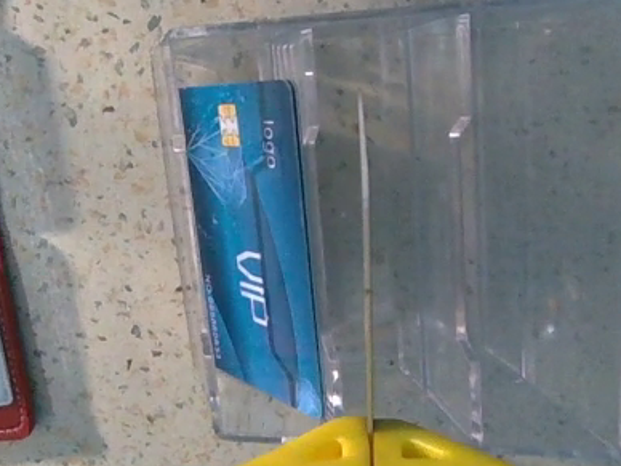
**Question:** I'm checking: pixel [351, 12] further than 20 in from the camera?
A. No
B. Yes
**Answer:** A. No

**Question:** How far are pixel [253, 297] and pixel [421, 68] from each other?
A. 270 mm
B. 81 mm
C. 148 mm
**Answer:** B. 81 mm

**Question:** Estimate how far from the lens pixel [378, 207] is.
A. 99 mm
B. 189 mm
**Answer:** B. 189 mm

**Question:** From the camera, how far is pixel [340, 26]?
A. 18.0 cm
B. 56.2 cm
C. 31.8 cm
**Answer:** A. 18.0 cm

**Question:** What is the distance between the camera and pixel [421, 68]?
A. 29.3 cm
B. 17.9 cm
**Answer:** B. 17.9 cm

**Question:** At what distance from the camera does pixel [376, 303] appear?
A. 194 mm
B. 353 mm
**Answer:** A. 194 mm

